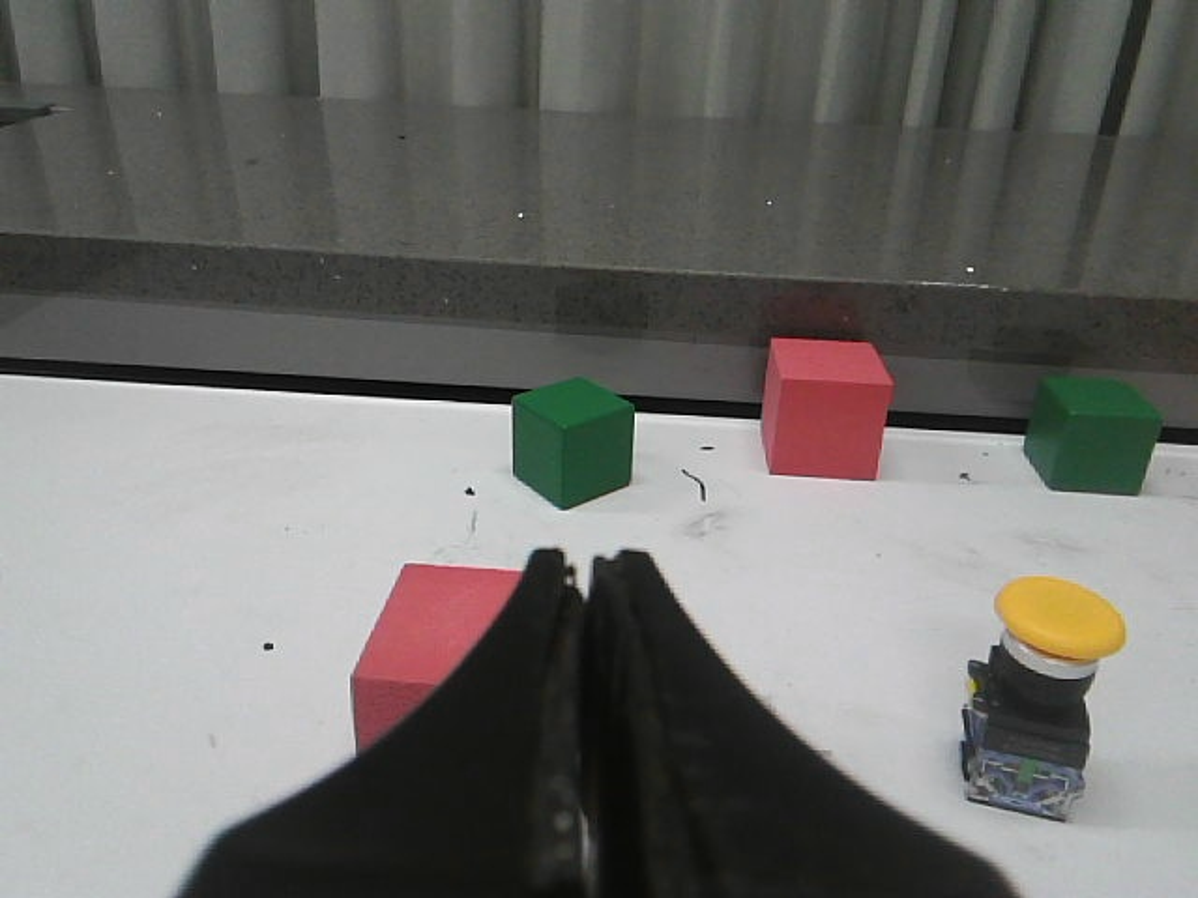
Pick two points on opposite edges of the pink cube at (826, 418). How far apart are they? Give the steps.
Actual size ~ 7.9 cm
Opposite edges: (823, 475), (831, 340)
Apparent size = sqrt((831 - 823)**2 + (475 - 340)**2) = 135 px
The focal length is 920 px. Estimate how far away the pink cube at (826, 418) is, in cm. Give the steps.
Depth = focal length * actual size / apparent size = 920 * 7.9 / 135 = 53.8 cm
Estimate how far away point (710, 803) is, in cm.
6.6
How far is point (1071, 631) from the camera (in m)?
0.29
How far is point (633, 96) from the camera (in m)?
1.15
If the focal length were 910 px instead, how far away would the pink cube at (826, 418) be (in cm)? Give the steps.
Depth = focal length * actual size / apparent size = 910 * 7.9 / 135 = 53.3 cm
